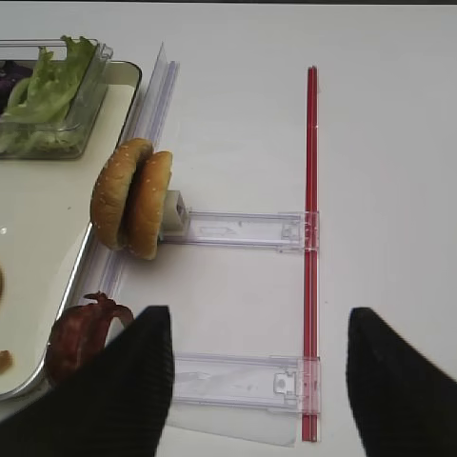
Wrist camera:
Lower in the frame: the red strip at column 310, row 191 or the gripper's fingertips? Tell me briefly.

The gripper's fingertips are lower in the frame.

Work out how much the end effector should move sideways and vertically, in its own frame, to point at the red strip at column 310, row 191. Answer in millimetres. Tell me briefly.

You'd move 49 mm right and 66 mm down.

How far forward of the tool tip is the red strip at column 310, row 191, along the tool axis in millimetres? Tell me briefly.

Roughly 310 mm.

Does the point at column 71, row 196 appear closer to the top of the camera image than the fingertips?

Yes.

